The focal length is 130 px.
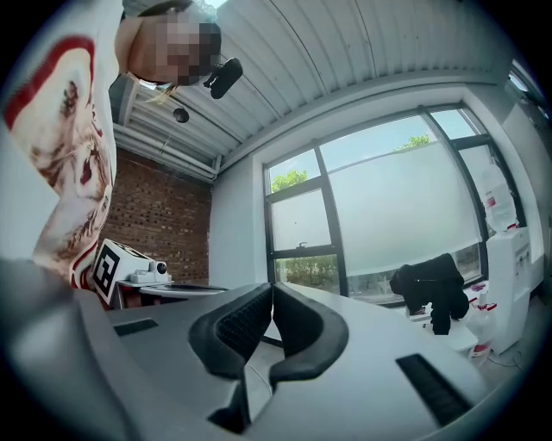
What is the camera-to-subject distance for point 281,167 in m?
2.065

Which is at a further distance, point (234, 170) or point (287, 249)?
point (234, 170)

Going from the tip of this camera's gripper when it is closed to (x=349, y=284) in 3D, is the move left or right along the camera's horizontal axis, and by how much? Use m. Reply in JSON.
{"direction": "right", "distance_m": 0.828}

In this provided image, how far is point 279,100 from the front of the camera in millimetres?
1446

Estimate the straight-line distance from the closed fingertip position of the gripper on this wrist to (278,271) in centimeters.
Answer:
175.6

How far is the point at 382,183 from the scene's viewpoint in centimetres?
122.0

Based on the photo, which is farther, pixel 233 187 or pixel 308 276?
pixel 233 187

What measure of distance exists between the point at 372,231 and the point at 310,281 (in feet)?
2.991

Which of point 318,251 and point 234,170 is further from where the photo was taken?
point 234,170

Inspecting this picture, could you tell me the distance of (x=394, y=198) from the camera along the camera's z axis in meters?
1.118

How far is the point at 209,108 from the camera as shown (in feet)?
4.576

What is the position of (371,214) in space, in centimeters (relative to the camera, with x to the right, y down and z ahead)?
(107.4, -1.9, 123.7)

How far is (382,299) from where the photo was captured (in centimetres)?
96.7

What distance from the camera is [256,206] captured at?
6.051 feet

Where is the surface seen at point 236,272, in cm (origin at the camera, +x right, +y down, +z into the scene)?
(-50.1, 76.8, 167.1)

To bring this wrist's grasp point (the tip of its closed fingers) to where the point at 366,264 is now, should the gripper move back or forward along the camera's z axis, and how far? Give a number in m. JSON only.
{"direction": "forward", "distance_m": 1.050}

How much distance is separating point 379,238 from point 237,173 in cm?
224.3

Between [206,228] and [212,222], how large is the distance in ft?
0.543

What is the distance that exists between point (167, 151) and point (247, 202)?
1.537 metres

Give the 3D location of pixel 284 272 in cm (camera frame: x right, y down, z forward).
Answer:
(14.4, 75.0, 165.9)

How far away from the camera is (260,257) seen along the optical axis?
164.7cm

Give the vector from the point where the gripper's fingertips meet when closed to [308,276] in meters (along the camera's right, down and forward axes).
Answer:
(0.431, 0.671, 1.369)

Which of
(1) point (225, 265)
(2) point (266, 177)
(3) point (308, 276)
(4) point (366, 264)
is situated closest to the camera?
(4) point (366, 264)

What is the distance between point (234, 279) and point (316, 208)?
57.34 inches

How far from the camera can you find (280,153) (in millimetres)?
2035

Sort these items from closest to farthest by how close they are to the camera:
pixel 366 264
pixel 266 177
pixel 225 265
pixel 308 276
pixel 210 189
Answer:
pixel 366 264 < pixel 308 276 < pixel 225 265 < pixel 266 177 < pixel 210 189

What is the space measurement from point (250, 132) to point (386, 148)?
2002 mm
